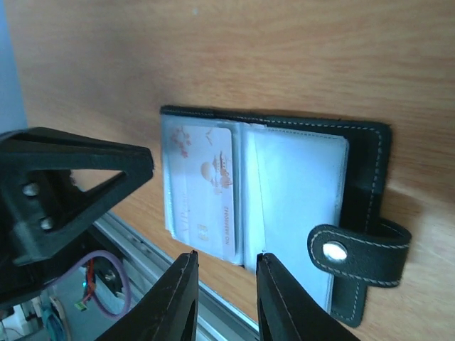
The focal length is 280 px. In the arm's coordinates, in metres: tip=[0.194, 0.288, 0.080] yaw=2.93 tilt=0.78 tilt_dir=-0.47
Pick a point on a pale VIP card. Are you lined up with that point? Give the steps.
Pale VIP card: pixel (201, 149)
Going straight down, the gripper lands at: (308, 216)
Error right in the picture ≈ -0.073 m
Error up in the picture ≈ 0.022 m
Picture right, in the arm's axes = (cos(yaw), sin(yaw)) = (cos(2.93), sin(2.93)) = (-0.978, 0.210)
Picture up, in the arm's axes = (-sin(yaw), cos(yaw)) = (-0.210, -0.978)
Move = error right * picture right + error up * picture up = -0.073 * (-0.978, 0.210) + 0.022 * (-0.210, -0.978) = (0.067, -0.037) m
Goal = tip + move = (0.194, 0.288) + (0.067, -0.037) = (0.261, 0.251) m
Length of the move = sqrt(0.067^2 + (-0.037)^2) = 0.077 m
Lined up (within 0.02 m)? 0.077 >= 0.02, so no
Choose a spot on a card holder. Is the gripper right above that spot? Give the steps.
Card holder: pixel (368, 244)
Going straight down, the gripper lands at: (308, 216)
Error right in the picture ≈ 0.031 m
Error up in the picture ≈ 0.002 m
Picture right, in the arm's axes = (cos(yaw), sin(yaw)) = (cos(2.93), sin(2.93)) = (-0.978, 0.210)
Picture up, in the arm's axes = (-sin(yaw), cos(yaw)) = (-0.210, -0.978)
Move = error right * picture right + error up * picture up = 0.031 * (-0.978, 0.210) + 0.002 * (-0.210, -0.978) = (-0.031, 0.005) m
Goal = tip + move = (0.194, 0.288) + (-0.031, 0.005) = (0.163, 0.293) m
Length of the move = sqrt((-0.031)^2 + 0.005^2) = 0.031 m
Lined up (within 0.02 m)? 0.031 >= 0.02, so no
